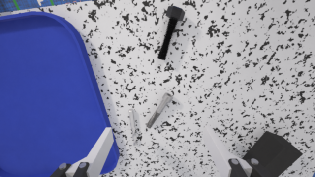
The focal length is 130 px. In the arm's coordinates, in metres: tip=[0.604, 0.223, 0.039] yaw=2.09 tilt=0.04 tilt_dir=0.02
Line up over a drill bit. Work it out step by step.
Drill bit: pixel (133, 126)
Going straight down, the gripper lands at: (158, 115)
Offset right in the picture ≈ -0.036 m
Offset up in the picture ≈ -0.013 m
Picture right, in the arm's axes = (cos(yaw), sin(yaw)) = (cos(2.09), sin(2.09)) = (-0.496, 0.868)
Picture up, in the arm's axes = (-sin(yaw), cos(yaw)) = (-0.868, -0.496)
Move = offset right × picture right + offset up × picture up = -0.036 × (-0.496, 0.868) + (-0.013) × (-0.868, -0.496) = (0.029, -0.025) m
Target = tip + move = (0.604, 0.223) + (0.029, -0.025) = (0.633, 0.198) m
Length of the move = √(0.029² + (-0.025)²) = 0.038 m
Lined up before the move (within 0.02 m)? 0.038 ≥ 0.02, so no
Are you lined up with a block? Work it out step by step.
Block: pixel (273, 153)
Going straight down, the gripper lands at: (158, 115)
Offset right in the picture ≈ 0.149 m
Offset up in the picture ≈ -0.041 m
Picture right, in the arm's axes = (cos(yaw), sin(yaw)) = (cos(2.09), sin(2.09)) = (-0.496, 0.868)
Picture up, in the arm's axes = (-sin(yaw), cos(yaw)) = (-0.868, -0.496)
Move = offset right × picture right + offset up × picture up = 0.149 × (-0.496, 0.868) + (-0.041) × (-0.868, -0.496) = (-0.038, 0.150) m
Target = tip + move = (0.604, 0.223) + (-0.038, 0.150) = (0.566, 0.373) m
Length of the move = √((-0.038)² + 0.150²) = 0.155 m
Lined up (within 0.02 m)? 0.155 ≥ 0.02, so no
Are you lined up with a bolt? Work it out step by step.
Bolt: pixel (159, 109)
Going straight down, the gripper lands at: (158, 115)
Offset right in the picture ≈ 0.002 m
Offset up in the picture ≈ 0.015 m
Picture right, in the arm's axes = (cos(yaw), sin(yaw)) = (cos(2.09), sin(2.09)) = (-0.496, 0.868)
Picture up, in the arm's axes = (-sin(yaw), cos(yaw)) = (-0.868, -0.496)
Move = offset right × picture right + offset up × picture up = 0.002 × (-0.496, 0.868) + 0.015 × (-0.868, -0.496) = (-0.014, -0.006) m
Target = tip + move = (0.604, 0.223) + (-0.014, -0.006) = (0.590, 0.217) m
Length of the move = √((-0.014)² + (-0.006)²) = 0.015 m
Lined up (within 0.02 m)? 0.015 < 0.02, so yes
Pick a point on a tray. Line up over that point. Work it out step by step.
Tray: pixel (47, 97)
Going straight down, the gripper lands at: (158, 115)
Offset right in the picture ≈ -0.145 m
Offset up in the picture ≈ 0.031 m
Picture right, in the arm's axes = (cos(yaw), sin(yaw)) = (cos(2.09), sin(2.09)) = (-0.496, 0.868)
Picture up, in the arm's axes = (-sin(yaw), cos(yaw)) = (-0.868, -0.496)
Move = offset right × picture right + offset up × picture up = -0.145 × (-0.496, 0.868) + 0.031 × (-0.868, -0.496) = (0.045, -0.141) m
Target = tip + move = (0.604, 0.223) + (0.045, -0.141) = (0.649, 0.082) m
Length of the move = √(0.045² + (-0.141)²) = 0.148 m
Lined up before the move (within 0.02 m)? 0.148 ≥ 0.02, so no
